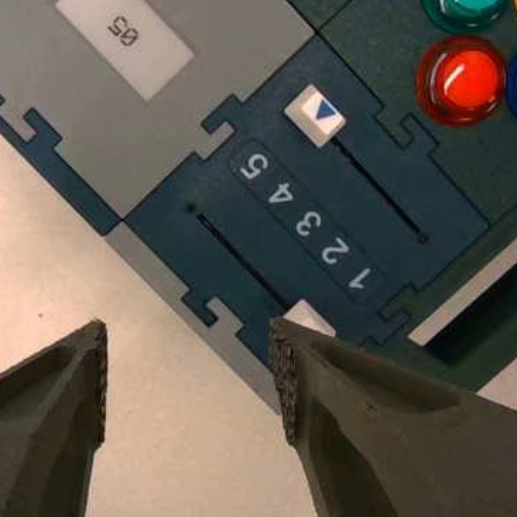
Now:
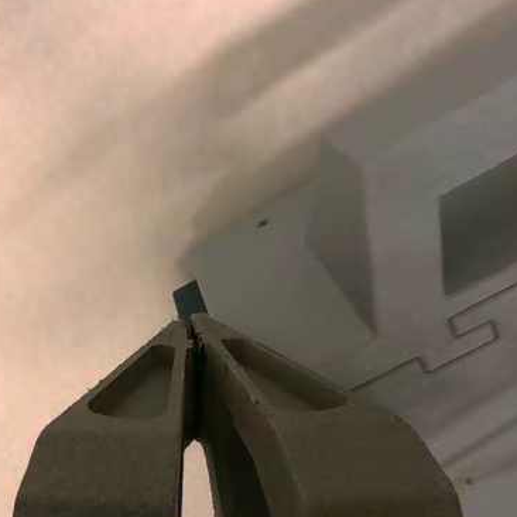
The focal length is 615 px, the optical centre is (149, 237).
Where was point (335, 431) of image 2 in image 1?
on the gripper
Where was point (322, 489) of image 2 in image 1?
on the gripper
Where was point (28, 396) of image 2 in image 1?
out of view
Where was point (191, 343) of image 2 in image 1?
on the gripper
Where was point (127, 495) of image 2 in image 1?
on the gripper
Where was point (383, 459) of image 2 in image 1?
on the gripper
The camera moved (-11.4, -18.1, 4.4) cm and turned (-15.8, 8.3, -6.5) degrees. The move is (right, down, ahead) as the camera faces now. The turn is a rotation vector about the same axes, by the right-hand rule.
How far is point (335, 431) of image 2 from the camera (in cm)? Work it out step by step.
Match in image 1: it moves with the camera, so can't triangulate
Depth by eye ≈ 8.2 cm
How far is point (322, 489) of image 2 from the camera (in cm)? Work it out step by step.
Match in image 1: it moves with the camera, so can't triangulate
Depth by eye ≈ 7.1 cm
